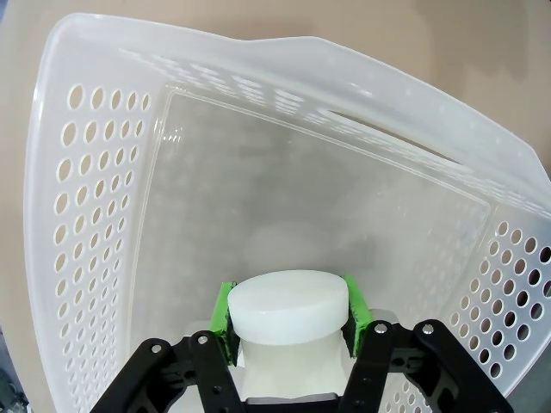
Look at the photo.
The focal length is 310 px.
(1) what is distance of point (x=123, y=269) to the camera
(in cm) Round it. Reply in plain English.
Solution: Seen from the camera, point (x=123, y=269) lies at a depth of 16 centimetres.
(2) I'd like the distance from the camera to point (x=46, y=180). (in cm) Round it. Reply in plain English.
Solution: Point (x=46, y=180) is at a depth of 8 centimetres.
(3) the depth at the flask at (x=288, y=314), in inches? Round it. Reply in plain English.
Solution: The camera sees the flask at (x=288, y=314) at a depth of 4 inches.
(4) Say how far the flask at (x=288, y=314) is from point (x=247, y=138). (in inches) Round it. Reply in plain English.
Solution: The actual distance between the flask at (x=288, y=314) and point (x=247, y=138) is close to 3 inches.
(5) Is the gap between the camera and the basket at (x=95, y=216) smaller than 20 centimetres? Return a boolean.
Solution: true
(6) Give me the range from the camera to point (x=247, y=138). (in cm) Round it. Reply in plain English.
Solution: Point (x=247, y=138) is at a depth of 14 centimetres.
